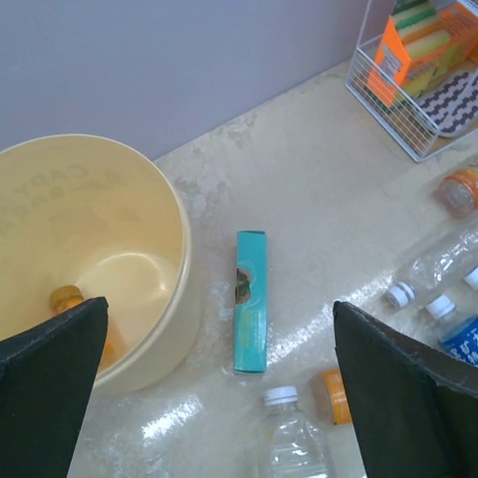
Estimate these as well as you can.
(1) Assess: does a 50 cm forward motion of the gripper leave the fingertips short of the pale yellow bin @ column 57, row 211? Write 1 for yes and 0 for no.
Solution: 0
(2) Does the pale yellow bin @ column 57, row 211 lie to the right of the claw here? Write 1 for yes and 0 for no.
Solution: 0
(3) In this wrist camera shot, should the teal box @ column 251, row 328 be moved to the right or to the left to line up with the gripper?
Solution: Left.
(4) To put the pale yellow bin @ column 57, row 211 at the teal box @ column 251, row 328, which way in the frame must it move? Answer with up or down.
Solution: Down.
